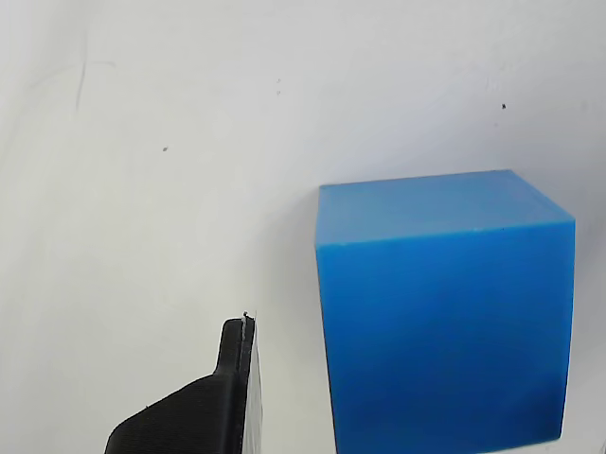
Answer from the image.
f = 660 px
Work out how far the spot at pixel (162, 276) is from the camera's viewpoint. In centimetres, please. Approximately 19.1cm
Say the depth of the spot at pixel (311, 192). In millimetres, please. Approximately 182mm
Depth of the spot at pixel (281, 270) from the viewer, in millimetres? Approximately 189mm
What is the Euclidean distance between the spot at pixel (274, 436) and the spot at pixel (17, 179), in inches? Approximately 4.6in
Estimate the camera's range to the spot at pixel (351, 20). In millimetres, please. Approximately 170mm
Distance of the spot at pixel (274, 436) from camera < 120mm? Nope
